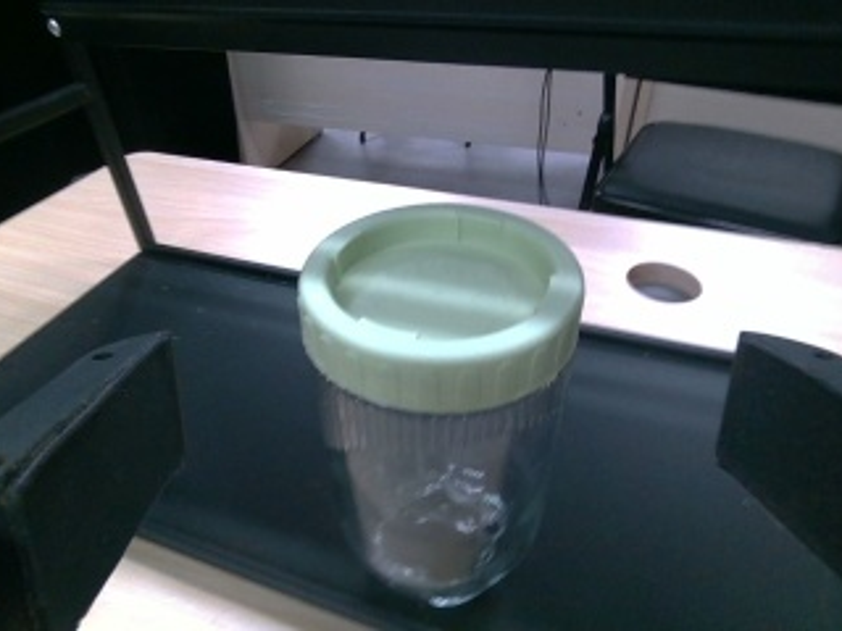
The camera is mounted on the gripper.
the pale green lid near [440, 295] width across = 7 cm.
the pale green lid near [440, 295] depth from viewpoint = 16 cm.
